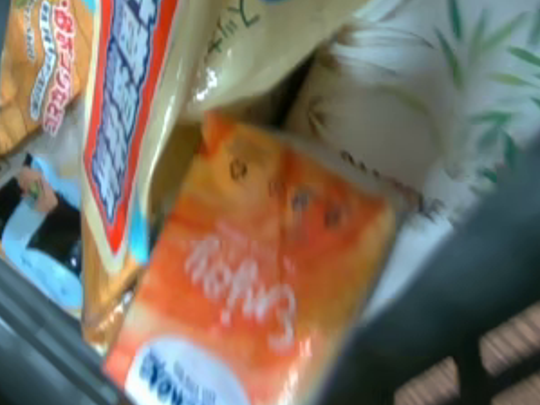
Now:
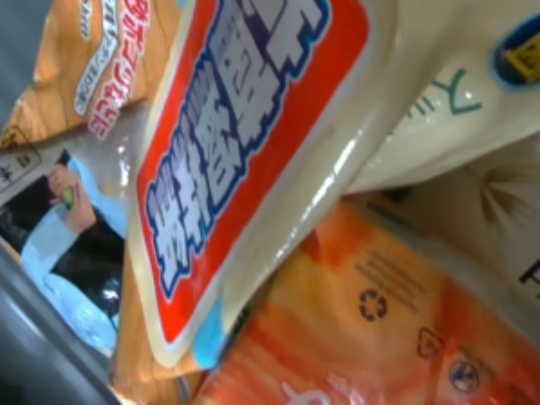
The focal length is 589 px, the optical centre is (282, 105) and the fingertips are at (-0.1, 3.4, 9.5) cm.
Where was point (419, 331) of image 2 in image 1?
[269, 181]
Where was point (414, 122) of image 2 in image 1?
[231, 41]
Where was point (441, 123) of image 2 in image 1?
[243, 35]
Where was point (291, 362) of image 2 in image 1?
[194, 226]
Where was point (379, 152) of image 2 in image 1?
[213, 63]
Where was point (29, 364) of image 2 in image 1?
[2, 357]
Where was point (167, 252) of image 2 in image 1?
[107, 193]
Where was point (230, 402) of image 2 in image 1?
[160, 267]
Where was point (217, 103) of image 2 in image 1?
[121, 67]
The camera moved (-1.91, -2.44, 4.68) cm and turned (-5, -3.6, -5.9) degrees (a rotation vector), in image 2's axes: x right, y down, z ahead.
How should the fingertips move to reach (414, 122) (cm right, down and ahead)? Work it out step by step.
In image 1: (231, 41)
Lens distortion: small
With the camera's turn undone = (231, 41) rotated by (5, 3.6, 5.9) degrees = (277, -14)
Disparity in x = 277 - 414 = -137 px
Pixels from centre = 277 - 282 = -5 px
Depth = (focal length * move right - pixels from centre * move ahead) / disparity = (589 * (-1.91) - (-5) * 4.68) / (-137) = (-1124.99 - (-23.4)) / (-137) = -1101.59 / (-137) = 8.0 cm
Right of the camera = (x - centre x) * depth / focal length = (414 - 282) * 8.0 / 589 = 1.8 cm
Down from the camera = (y - centre y) * depth / focal length = (122 - 105) * 8.0 / 589 = 0.2 cm
Offset = (right, down, depth) - fingertips = (1.8, 0.2, 8.0) - (-0.1, 3.4, 9.5) = (1.9, -3.2, -1.5) cm
If I closed now, would that point be between the fingertips? no
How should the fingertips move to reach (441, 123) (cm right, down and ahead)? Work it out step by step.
In image 1: (243, 35)
Lens distortion: small
With the camera's turn undone = (243, 35) rotated by (5, 3.6, 5.9) degrees = (290, -19)
Disparity in x = 290 - 441 = -151 px
Pixels from centre = 290 - 282 = 8 px
Depth = (focal length * move right - pixels from centre * move ahead) / disparity = (589 * (-1.91) - 8 * 4.68) / (-151) = (-1124.99 - 37.44) / (-151) = -1162.43 / (-151) = 7.7 cm
Right of the camera = (x - centre x) * depth / focal length = (441 - 282) * 7.7 / 589 = 2.1 cm
Down from the camera = (y - centre y) * depth / focal length = (123 - 105) * 7.7 / 589 = 0.2 cm
Offset = (right, down, depth) - fingertips = (2.1, 0.2, 7.7) - (-0.1, 3.4, 9.5) = (2.2, -3.2, -1.8) cm
If I closed now, would that point be between the fingertips? no
